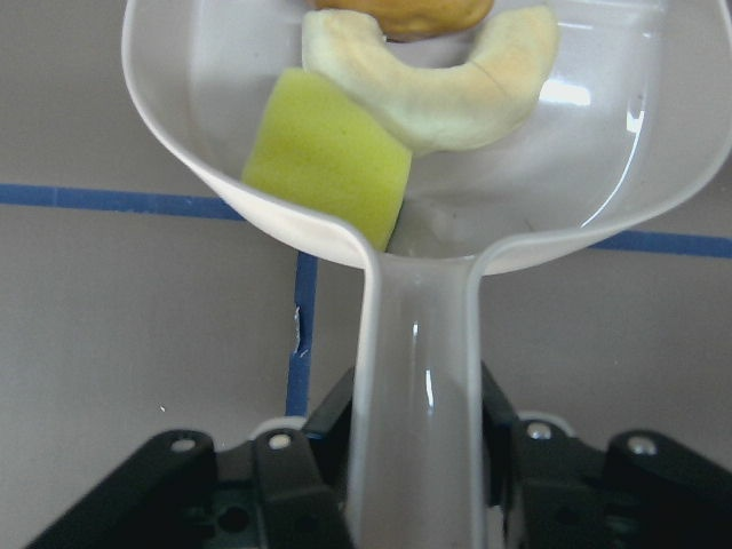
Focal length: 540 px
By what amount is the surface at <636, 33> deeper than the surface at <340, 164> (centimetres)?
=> 3.4
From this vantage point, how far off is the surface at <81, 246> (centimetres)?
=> 24.7
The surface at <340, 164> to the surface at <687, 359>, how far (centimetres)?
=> 18.9
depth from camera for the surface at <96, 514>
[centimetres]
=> 8.4
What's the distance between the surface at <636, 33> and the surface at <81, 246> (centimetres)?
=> 26.2
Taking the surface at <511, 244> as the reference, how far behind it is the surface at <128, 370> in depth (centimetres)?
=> 10.4
